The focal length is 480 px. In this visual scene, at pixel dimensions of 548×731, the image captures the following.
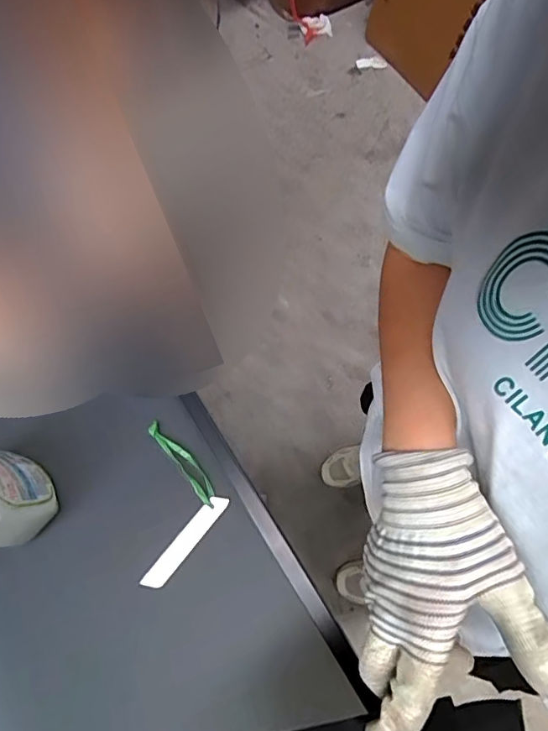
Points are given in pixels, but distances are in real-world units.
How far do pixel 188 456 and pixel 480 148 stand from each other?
363 millimetres

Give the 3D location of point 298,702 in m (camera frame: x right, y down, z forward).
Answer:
(0.024, 0.334, 0.485)

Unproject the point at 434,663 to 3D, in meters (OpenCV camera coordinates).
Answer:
(0.082, 0.151, 0.249)

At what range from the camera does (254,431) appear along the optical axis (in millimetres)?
1349

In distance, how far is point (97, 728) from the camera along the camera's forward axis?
1.563ft

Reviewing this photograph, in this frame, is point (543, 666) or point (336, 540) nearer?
point (543, 666)

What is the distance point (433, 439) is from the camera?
0.301 metres

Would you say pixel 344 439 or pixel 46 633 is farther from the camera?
pixel 344 439

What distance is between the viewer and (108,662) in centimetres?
49.7

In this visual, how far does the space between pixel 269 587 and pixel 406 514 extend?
30.3 cm

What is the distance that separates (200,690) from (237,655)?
0.157 ft

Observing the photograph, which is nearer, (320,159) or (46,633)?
(46,633)

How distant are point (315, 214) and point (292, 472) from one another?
2.696ft

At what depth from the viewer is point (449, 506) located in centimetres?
26.8

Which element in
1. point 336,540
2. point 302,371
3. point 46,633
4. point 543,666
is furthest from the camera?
point 302,371

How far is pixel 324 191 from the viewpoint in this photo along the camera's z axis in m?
1.574

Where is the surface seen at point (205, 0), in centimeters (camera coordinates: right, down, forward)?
(-25.2, -133.8, 170.1)

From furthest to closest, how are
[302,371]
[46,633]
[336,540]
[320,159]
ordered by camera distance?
[320,159]
[302,371]
[336,540]
[46,633]

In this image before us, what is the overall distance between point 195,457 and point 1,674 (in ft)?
0.885

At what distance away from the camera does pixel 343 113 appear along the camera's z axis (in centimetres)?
167.5

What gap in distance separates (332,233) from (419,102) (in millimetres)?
609

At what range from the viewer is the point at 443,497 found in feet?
0.889

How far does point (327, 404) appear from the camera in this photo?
4.569 feet
